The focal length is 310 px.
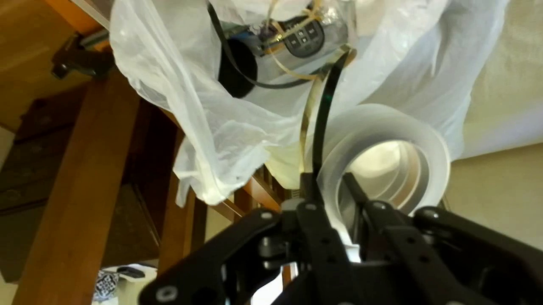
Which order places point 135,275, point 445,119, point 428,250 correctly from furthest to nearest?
point 135,275, point 445,119, point 428,250

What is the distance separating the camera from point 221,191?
0.221 meters

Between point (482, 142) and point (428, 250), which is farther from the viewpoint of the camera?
point (482, 142)

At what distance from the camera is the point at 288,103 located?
0.435 metres

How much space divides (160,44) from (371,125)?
0.164 metres

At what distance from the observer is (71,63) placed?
1.645 ft

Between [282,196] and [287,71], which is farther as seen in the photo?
[282,196]

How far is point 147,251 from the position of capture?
1248 mm

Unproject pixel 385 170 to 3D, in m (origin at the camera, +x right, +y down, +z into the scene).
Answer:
(0.069, 0.010, 0.192)

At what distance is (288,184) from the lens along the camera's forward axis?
4.112ft

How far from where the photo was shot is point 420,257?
89 mm

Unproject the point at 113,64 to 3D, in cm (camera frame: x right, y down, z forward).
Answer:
(-24.8, -14.0, 48.2)

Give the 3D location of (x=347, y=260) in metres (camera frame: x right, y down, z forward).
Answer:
(0.021, 0.030, 0.088)

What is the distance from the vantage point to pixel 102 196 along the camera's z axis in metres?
0.441

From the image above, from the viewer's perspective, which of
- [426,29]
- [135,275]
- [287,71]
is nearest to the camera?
[426,29]

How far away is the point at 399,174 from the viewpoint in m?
0.190

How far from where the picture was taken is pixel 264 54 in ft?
1.520

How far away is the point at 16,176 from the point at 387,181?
188.8 centimetres

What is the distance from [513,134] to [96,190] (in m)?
1.320

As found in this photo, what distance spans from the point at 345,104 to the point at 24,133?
6.523ft

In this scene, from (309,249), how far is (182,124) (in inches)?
6.28

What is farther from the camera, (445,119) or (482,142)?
(482,142)

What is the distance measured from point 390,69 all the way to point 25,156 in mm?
1875
